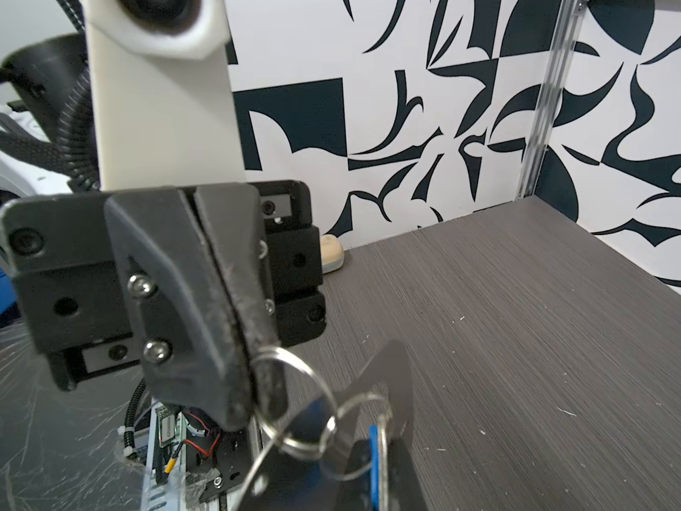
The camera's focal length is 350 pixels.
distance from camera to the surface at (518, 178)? The distance between the lens and the surface at (518, 178) is 85 cm.
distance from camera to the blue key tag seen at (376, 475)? The distance between the lens and the blue key tag seen at (376, 475) is 8 cm.
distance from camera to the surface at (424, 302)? The distance between the lens and the surface at (424, 302) is 59 cm.
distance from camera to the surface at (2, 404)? The distance between the lens and the surface at (2, 404) is 52 cm.
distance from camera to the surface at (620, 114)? The distance between the lens and the surface at (620, 114) is 60 cm.
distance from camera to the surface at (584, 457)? The distance between the lens and the surface at (584, 457) is 38 cm.
